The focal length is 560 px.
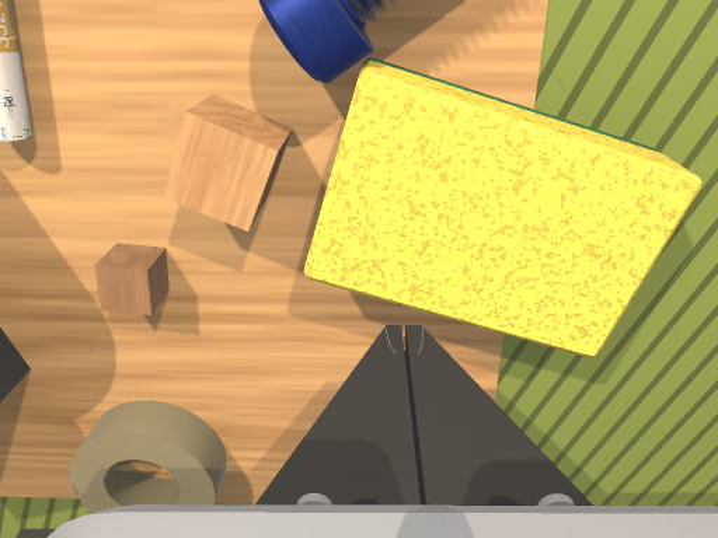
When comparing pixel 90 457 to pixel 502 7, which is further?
pixel 90 457

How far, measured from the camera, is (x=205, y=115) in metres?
0.154

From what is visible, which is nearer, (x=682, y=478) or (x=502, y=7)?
(x=502, y=7)

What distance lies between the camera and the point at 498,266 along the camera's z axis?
0.162 metres

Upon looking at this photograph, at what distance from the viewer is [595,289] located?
163 mm

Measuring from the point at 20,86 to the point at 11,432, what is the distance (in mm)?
157

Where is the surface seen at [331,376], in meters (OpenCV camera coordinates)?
(-0.011, 0.043, 0.222)

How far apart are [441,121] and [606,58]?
0.200 feet

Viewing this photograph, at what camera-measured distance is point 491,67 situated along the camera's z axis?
0.545 feet

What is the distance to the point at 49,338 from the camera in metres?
0.220

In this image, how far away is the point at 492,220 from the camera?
0.155 m

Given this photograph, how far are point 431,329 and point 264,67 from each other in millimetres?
109

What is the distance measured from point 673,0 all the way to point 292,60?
11.0 cm

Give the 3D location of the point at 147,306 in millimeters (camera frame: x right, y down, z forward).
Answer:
(-72, 13, 190)

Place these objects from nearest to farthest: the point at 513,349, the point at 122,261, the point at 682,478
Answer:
the point at 122,261 < the point at 513,349 < the point at 682,478

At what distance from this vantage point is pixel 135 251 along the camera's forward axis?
0.195 metres

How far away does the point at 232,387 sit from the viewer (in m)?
0.227
